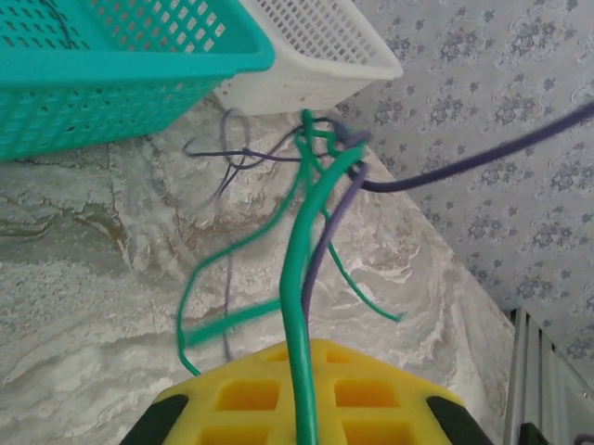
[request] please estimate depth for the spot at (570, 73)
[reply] 440 millimeters.
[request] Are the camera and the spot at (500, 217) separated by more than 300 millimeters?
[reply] Yes.
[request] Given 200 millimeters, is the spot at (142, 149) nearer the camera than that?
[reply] No.
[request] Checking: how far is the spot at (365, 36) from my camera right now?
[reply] 468 millimeters.
